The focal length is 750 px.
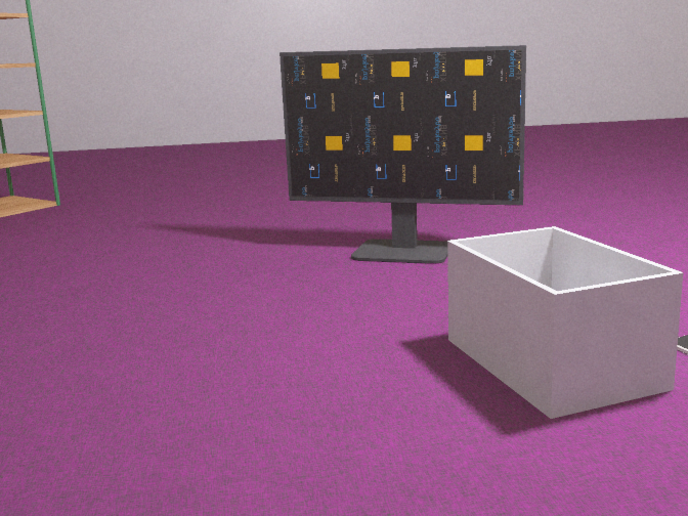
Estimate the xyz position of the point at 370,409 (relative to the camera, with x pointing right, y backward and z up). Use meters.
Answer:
(0.035, -1.013, -0.204)

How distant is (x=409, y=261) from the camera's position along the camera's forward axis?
168.1 centimetres

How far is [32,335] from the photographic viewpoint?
1354mm

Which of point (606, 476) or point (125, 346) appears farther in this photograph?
point (125, 346)

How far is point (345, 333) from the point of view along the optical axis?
128.7 cm

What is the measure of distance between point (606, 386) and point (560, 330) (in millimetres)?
120

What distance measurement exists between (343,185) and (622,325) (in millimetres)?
920

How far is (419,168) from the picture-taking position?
1.699m

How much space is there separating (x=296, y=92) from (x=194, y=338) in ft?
2.273

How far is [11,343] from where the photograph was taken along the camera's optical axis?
132.0cm

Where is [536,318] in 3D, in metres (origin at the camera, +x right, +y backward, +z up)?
(0.250, -0.960, -0.079)

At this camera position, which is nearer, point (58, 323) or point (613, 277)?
point (613, 277)

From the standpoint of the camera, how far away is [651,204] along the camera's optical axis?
216.3 cm

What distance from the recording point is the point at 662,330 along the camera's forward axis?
0.984 m

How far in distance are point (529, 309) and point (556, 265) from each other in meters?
0.294

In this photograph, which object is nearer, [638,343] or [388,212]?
[638,343]

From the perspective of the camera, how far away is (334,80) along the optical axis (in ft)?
5.583
